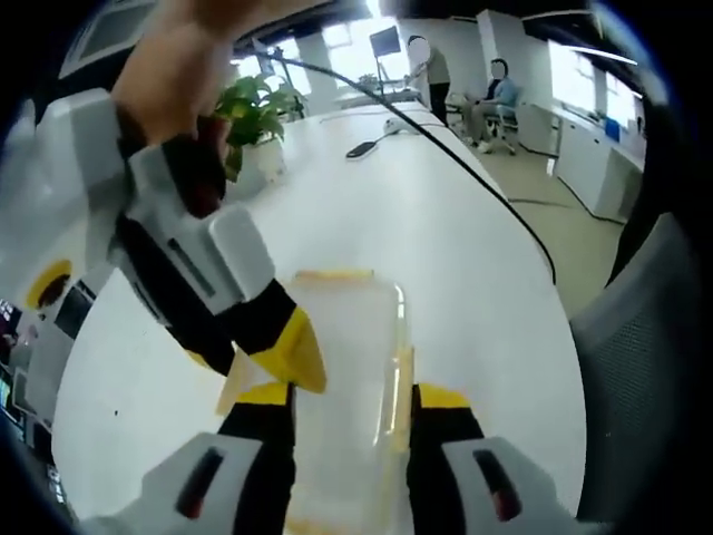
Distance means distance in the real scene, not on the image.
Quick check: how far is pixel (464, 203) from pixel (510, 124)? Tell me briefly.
Just about 3.865 meters.

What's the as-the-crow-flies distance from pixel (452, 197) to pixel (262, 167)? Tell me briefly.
Looks like 0.416 meters.

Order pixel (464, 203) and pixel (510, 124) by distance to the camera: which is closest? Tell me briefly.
Going with pixel (464, 203).

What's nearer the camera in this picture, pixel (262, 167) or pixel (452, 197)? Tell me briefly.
Pixel (452, 197) is nearer.

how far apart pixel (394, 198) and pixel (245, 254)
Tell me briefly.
roughly 0.344 meters

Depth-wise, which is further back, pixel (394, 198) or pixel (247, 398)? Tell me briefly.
Pixel (394, 198) sits farther back.

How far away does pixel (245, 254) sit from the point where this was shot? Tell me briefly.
Roughly 0.069 meters.

